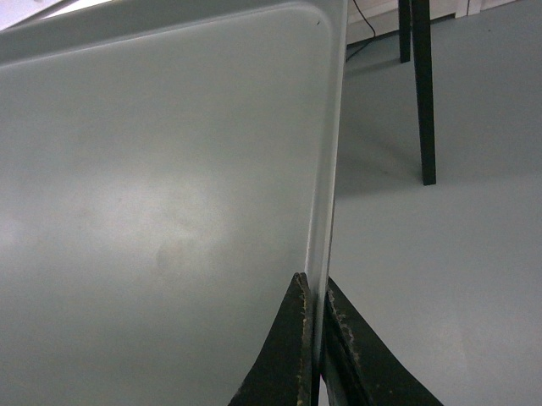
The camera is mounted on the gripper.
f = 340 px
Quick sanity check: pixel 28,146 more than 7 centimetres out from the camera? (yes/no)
yes
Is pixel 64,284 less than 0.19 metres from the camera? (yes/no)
yes
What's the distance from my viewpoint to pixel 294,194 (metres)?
~0.12 metres
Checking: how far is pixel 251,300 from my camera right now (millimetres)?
~106 millimetres
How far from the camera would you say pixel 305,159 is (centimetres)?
~12 centimetres
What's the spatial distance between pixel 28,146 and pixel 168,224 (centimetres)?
~10 centimetres
